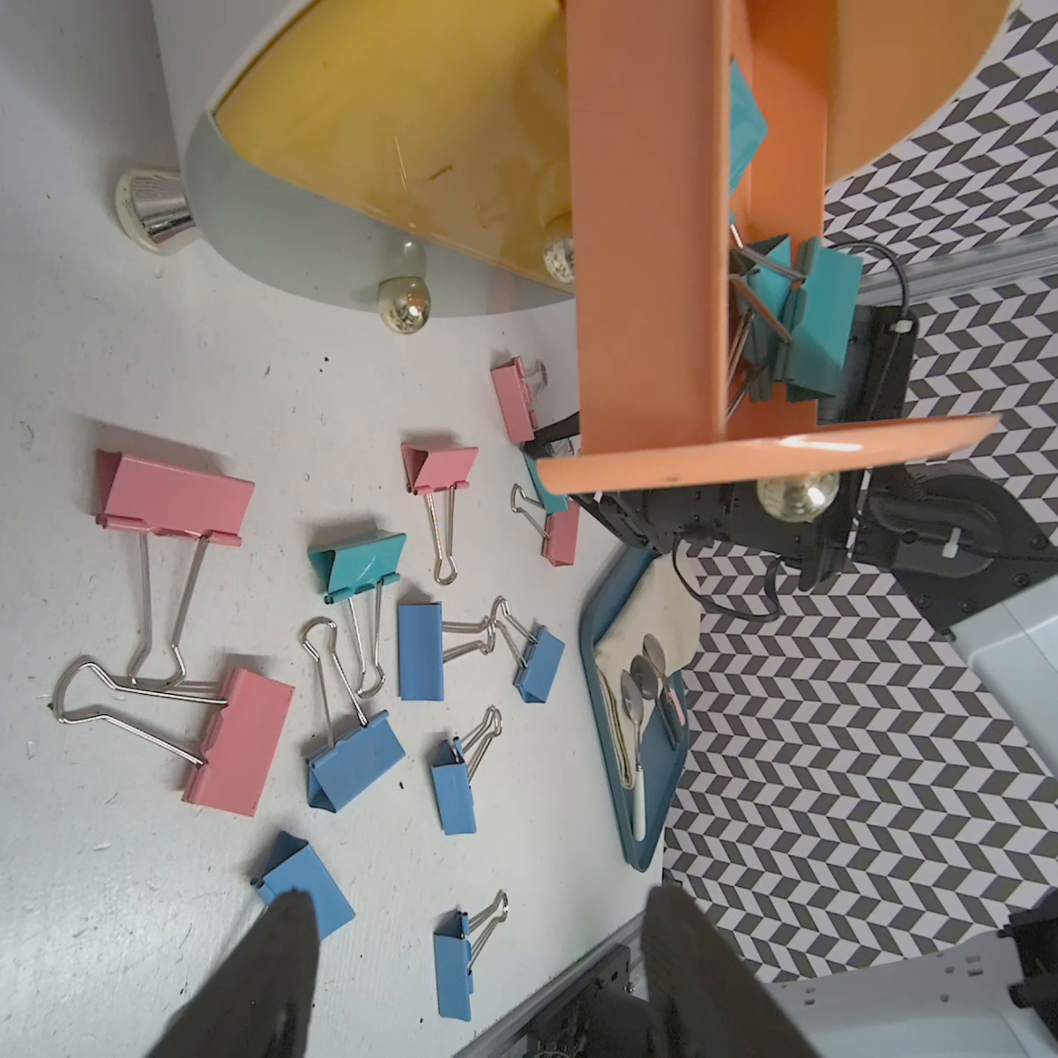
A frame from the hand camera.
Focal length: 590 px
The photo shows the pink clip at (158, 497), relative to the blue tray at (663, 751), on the left.
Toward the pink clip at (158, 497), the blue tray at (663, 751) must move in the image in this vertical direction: up.
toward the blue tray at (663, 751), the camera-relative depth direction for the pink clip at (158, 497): farther
